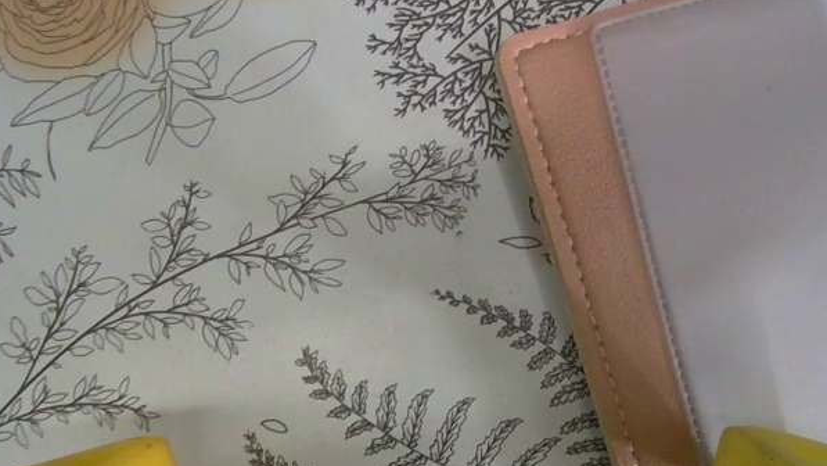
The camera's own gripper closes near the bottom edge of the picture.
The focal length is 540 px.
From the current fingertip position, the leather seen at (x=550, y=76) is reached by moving 20 millimetres to the right, 59 millimetres up and 38 millimetres forward.
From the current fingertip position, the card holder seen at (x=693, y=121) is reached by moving 48 millimetres to the right, 51 millimetres up and 36 millimetres forward.
